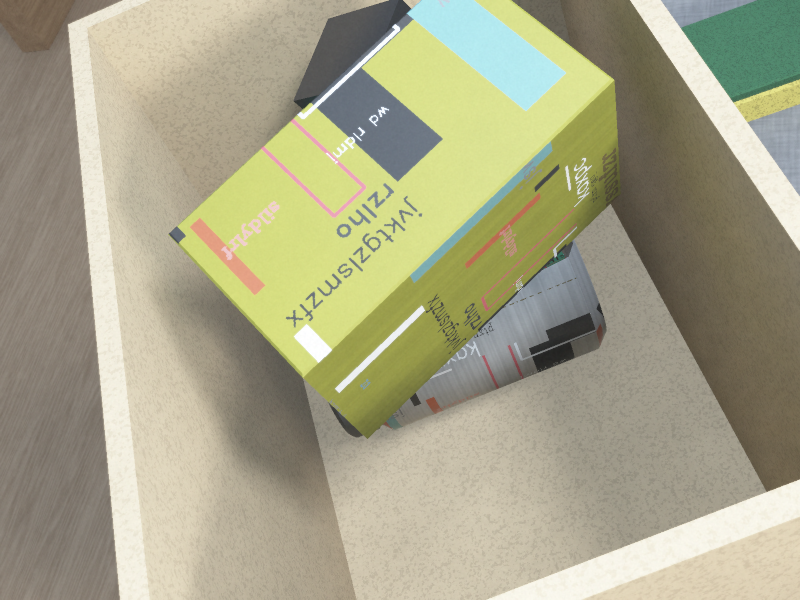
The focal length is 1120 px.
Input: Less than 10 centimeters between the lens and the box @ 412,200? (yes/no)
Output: No.
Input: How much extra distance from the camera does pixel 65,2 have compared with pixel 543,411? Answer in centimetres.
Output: About 154.7 centimeters.
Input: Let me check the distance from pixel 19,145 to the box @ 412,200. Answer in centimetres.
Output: About 171.3 centimeters.
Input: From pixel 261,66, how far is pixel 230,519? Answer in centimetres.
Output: About 20.2 centimeters.
